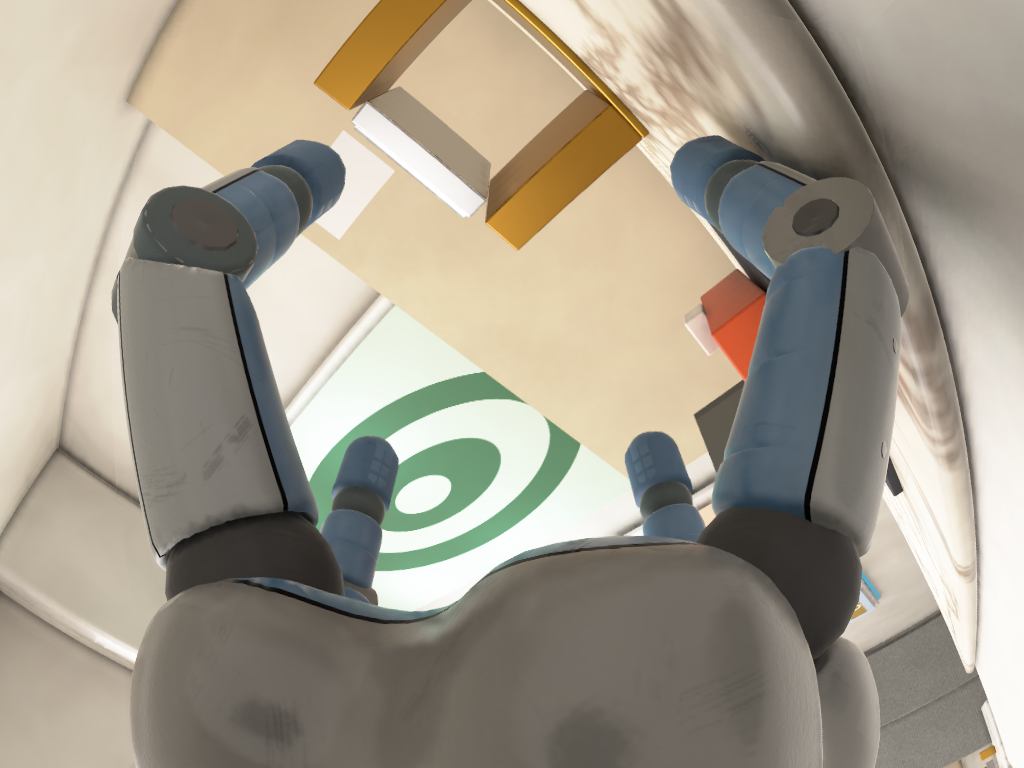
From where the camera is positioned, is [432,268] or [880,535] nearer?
[432,268]

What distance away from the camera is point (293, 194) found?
97mm

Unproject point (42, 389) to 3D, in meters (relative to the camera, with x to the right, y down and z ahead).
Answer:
(-1.274, 0.015, 0.968)

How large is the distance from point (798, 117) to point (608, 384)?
0.95 meters

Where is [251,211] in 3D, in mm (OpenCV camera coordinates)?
(-47, -31, 79)

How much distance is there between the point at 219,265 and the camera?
6.6cm

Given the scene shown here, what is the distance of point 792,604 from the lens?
4.3cm

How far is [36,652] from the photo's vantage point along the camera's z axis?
107.0 cm

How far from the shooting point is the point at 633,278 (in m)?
0.86

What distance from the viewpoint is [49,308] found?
0.80 m

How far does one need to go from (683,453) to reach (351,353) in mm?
784

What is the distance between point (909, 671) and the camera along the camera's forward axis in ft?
7.71

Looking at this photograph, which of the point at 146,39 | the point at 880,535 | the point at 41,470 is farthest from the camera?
the point at 880,535

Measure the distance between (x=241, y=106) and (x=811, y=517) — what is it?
891 mm

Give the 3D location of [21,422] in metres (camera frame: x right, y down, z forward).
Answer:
(-1.301, 0.102, 0.904)

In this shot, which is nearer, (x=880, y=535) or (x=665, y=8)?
(x=665, y=8)

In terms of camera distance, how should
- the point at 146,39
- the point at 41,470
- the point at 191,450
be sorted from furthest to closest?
the point at 41,470 → the point at 146,39 → the point at 191,450

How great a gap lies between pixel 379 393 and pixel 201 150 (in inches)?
24.85

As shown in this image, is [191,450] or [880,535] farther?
[880,535]

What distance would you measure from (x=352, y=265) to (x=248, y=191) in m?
0.81

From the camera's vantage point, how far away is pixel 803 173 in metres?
0.09

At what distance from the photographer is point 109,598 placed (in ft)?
3.96

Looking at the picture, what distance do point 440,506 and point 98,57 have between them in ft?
4.16
